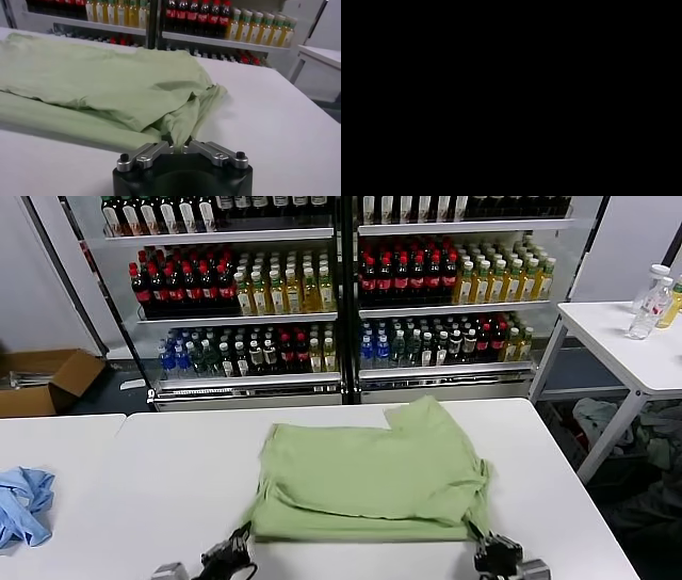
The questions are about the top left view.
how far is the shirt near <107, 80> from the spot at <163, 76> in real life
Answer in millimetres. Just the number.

114

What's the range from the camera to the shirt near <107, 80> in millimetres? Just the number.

340

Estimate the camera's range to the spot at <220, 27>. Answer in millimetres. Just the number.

1185

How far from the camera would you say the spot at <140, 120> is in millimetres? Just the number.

241

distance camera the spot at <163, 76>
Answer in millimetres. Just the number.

377

